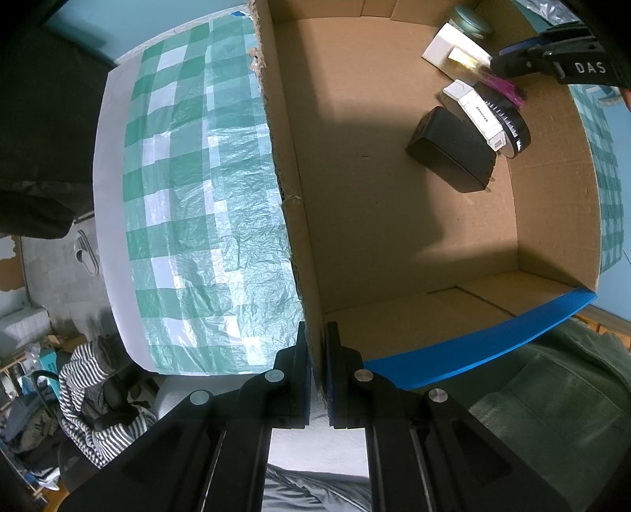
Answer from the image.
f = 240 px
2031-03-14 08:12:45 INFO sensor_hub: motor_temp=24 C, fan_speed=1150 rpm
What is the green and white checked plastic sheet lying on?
A white table

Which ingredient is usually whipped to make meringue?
Egg whites, with sugar

Check whether the distance from the camera to point (x=512, y=267) is below 5.2 in. Format: JSON
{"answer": false}

Tell me the distance from the viewpoint to the black block near (x=450, y=150). Answer in inches. Round it. Format: JSON
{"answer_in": 5}

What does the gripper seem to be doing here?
It seems to be handling the open cardboard box, perhaps gripping its edge.

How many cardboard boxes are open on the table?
There is one open cardboard box.

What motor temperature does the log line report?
24 C

Quick one: depth of the checked cloth near (x=189, y=197) in inches? Round it. Format: JSON
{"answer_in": 7}

Let me know the depth of point (x=461, y=298). Answer in inches. Round it. Format: JSON
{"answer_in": 7}

